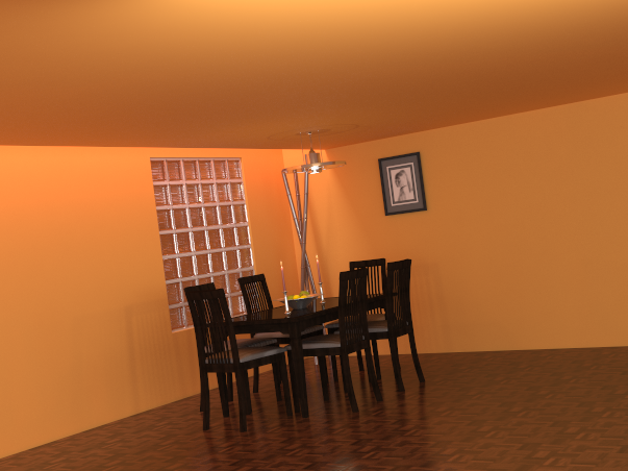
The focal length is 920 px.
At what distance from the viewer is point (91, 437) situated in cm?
546

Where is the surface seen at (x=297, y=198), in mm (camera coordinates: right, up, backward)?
(-139, 304, -7606)

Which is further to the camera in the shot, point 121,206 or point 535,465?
point 121,206

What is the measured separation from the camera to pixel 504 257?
6877 millimetres

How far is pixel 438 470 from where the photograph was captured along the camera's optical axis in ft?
12.6

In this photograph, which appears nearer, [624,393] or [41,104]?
[41,104]

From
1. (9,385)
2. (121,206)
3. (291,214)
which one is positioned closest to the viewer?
(9,385)

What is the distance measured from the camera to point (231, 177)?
7254mm

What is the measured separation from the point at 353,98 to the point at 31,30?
8.12 feet

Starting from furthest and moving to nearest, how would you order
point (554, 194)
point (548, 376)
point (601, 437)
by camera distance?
point (554, 194), point (548, 376), point (601, 437)

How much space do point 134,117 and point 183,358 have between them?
2.50 meters

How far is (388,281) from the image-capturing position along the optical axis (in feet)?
18.9

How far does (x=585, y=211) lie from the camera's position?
21.5 ft

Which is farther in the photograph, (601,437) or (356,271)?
(356,271)

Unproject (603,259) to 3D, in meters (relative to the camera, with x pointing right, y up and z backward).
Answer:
(2.00, -0.17, -6.50)

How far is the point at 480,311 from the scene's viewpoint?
23.0ft

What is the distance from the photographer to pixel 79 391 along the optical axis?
5685 mm

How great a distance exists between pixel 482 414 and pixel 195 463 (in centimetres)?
150

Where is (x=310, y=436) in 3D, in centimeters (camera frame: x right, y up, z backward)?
(-2, -104, -478)

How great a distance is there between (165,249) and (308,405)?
64.6 inches

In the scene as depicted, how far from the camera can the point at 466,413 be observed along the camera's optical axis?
490cm

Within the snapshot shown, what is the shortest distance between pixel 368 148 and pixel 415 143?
413mm

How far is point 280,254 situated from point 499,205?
1868 millimetres
